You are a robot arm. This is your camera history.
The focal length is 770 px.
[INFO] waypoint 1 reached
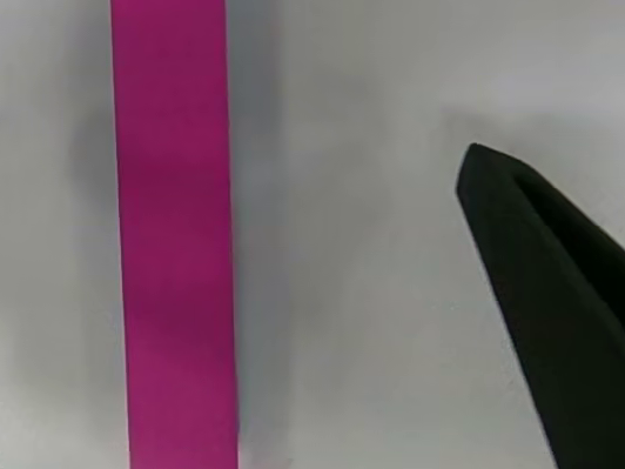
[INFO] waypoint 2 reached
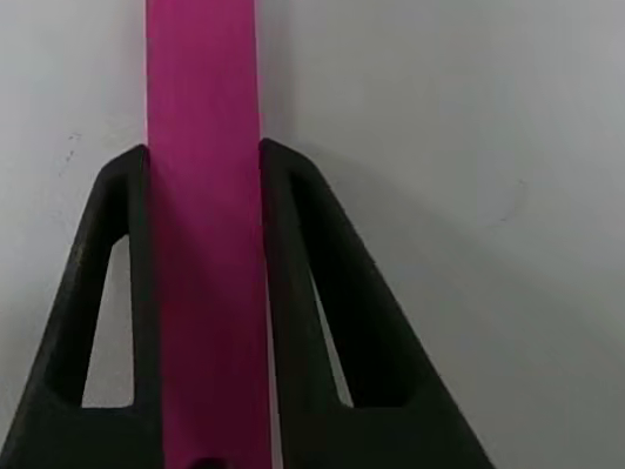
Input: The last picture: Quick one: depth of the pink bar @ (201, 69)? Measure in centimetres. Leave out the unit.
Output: 12.0
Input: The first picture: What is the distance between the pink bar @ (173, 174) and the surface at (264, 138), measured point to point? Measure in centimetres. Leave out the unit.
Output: 2.1
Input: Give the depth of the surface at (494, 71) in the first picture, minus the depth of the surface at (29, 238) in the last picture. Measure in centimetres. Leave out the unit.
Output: 2.7
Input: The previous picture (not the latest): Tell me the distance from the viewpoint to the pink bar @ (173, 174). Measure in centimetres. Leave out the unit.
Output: 13.1
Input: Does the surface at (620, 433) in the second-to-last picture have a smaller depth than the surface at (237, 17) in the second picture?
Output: Yes
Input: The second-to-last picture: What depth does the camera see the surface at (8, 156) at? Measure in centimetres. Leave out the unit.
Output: 13.8
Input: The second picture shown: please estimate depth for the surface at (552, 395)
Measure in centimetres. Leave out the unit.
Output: 13.0
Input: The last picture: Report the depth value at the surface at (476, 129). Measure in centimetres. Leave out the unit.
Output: 13.4
